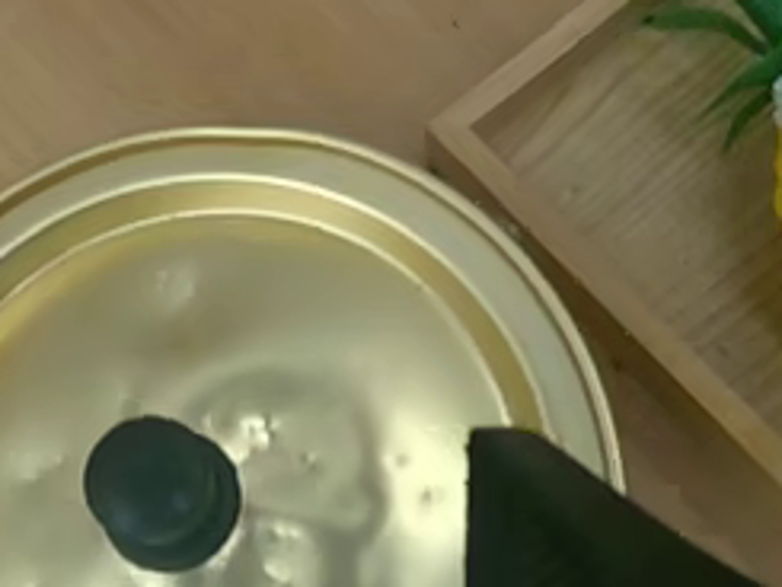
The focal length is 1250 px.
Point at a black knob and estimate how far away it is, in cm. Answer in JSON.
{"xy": [161, 480], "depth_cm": 22.4}
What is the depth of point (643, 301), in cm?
31.3
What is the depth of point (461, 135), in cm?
32.5
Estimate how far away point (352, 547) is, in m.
0.238
